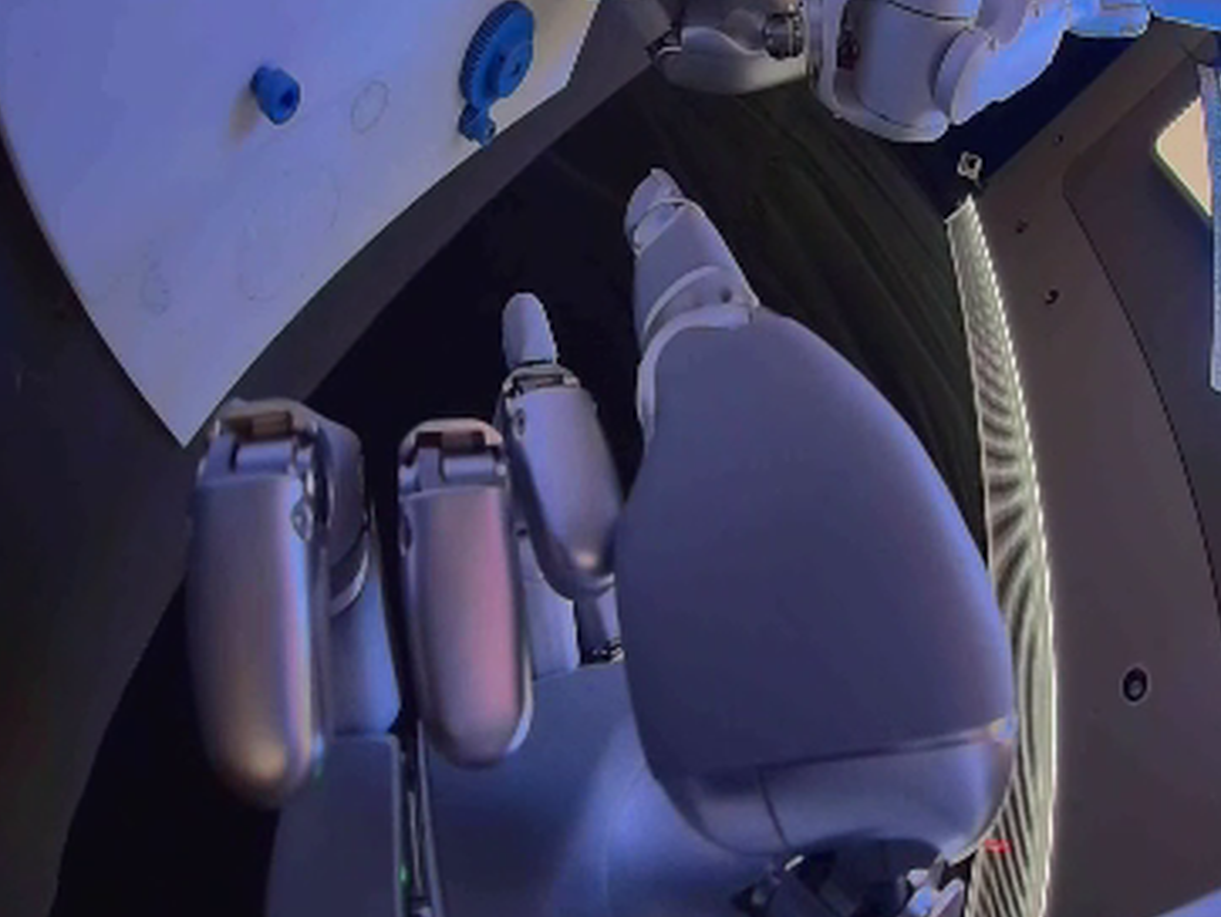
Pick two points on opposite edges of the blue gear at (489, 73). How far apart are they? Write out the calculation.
Physical span ≈ 7.3 cm
Opposite edges: (462, 128), (523, 7)
Apparent span = √((523 − 462)² + (128 − 7)²) = 136 px
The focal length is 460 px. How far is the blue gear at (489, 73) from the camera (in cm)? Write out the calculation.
Distance from the camera = focal length × physical span / apparent span = 460 × 7.3 / 136 = 24.7 cm
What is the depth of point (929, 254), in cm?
208.5
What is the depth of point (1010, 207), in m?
2.256
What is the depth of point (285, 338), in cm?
22.3
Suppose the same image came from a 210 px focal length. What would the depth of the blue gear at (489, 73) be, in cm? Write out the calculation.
Distance from the camera = focal length × physical span / apparent span = 210 × 7.3 / 136 = 11.3 cm
